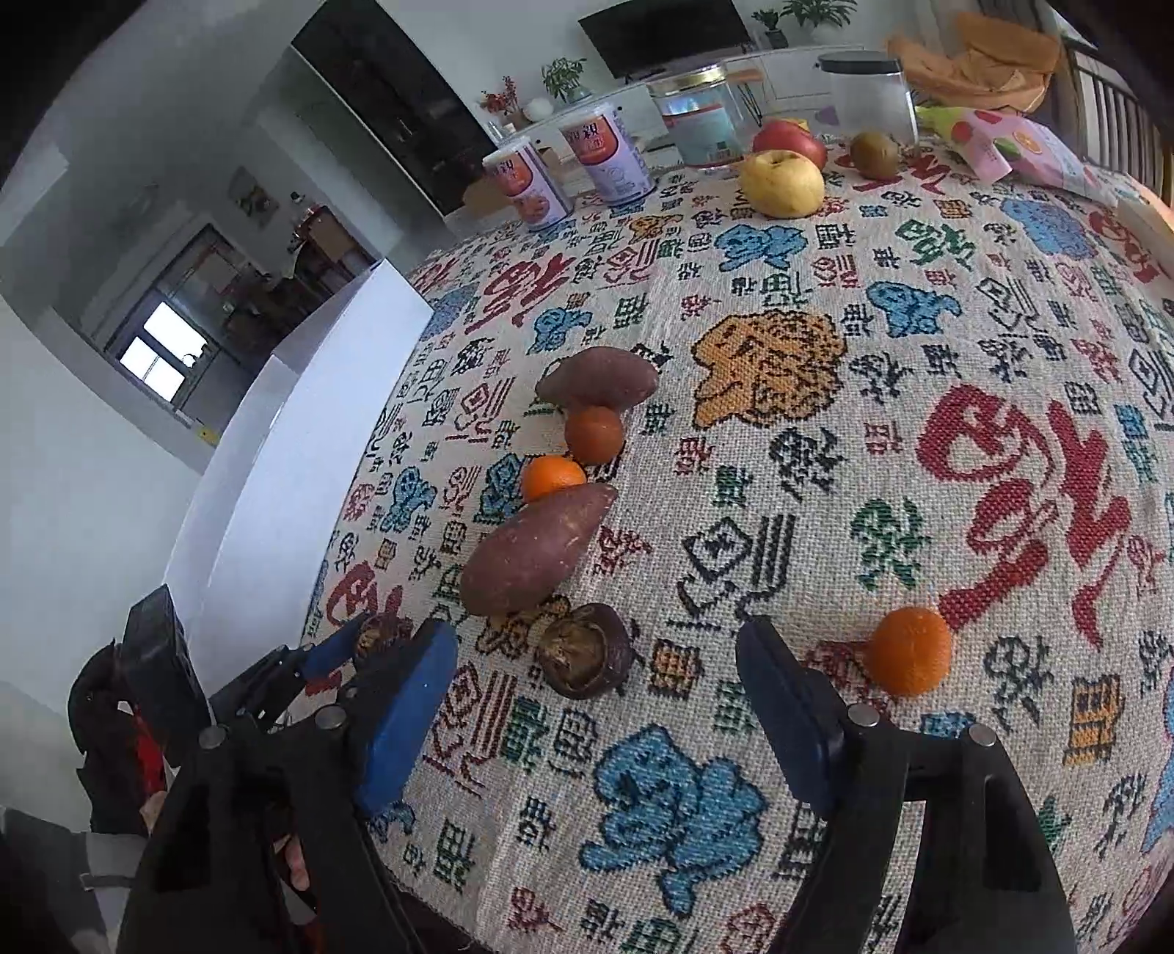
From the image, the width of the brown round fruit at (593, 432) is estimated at 3.1 cm.
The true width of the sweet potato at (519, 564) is 3.7 cm.
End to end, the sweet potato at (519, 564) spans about 9.1 cm.
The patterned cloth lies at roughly 17.5 cm from the camera.
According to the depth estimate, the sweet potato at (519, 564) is 19.7 cm from the camera.
